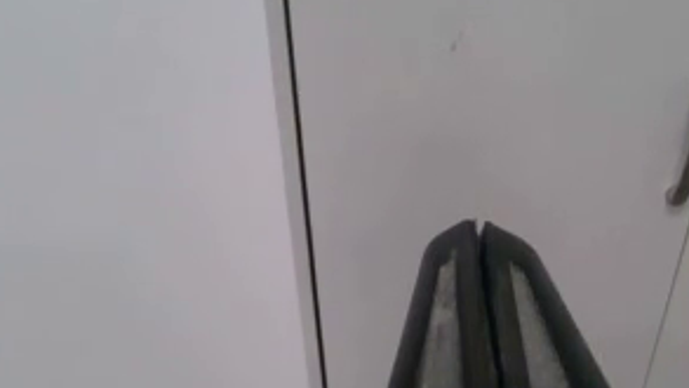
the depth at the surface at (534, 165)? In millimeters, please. 411 mm.
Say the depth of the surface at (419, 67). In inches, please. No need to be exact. 15 in.
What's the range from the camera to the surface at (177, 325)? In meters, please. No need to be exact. 0.80 m.
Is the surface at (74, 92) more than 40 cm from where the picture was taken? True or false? True.
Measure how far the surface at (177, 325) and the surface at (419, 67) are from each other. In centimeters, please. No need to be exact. 51 cm.
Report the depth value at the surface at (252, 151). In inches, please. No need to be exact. 27 in.
